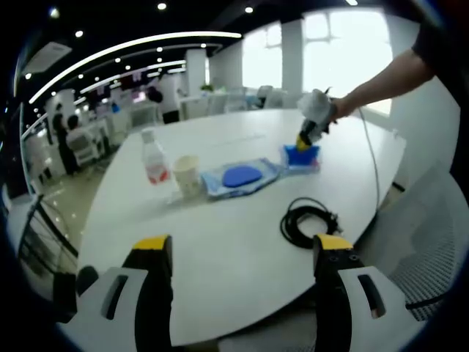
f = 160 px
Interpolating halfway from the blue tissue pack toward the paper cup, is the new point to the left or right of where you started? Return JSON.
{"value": "left"}
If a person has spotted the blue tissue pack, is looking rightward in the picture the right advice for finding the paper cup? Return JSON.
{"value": "no"}
